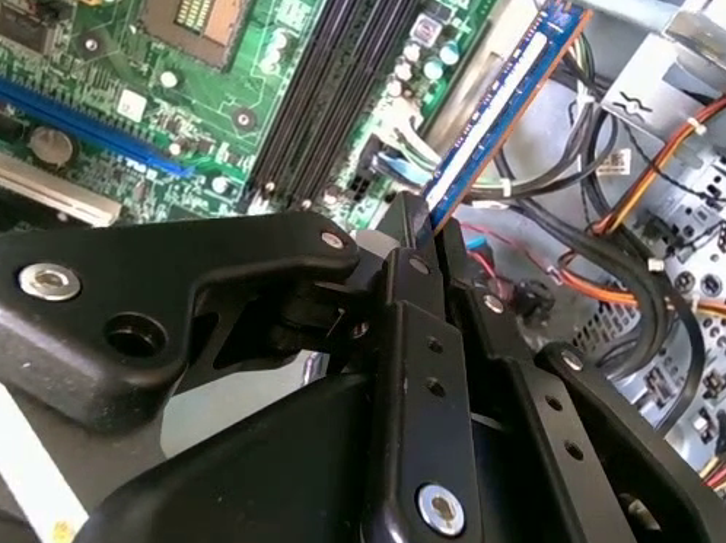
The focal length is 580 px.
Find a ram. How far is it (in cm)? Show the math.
Location: (506, 106)
Opposite edges: (430, 211), (571, 6)
Size in the image = sqrt((571 - 430)^2 + (211 - 6)^2) = 249 px
Physical size: about 6.1 cm
Distance = focal length * physical size / size in the image = 580 * 6.1 / 249 = 14.2 cm
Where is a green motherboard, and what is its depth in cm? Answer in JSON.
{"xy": [61, 106], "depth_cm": 27.9}
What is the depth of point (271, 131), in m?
0.282
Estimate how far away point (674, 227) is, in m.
0.317
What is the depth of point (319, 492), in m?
0.066
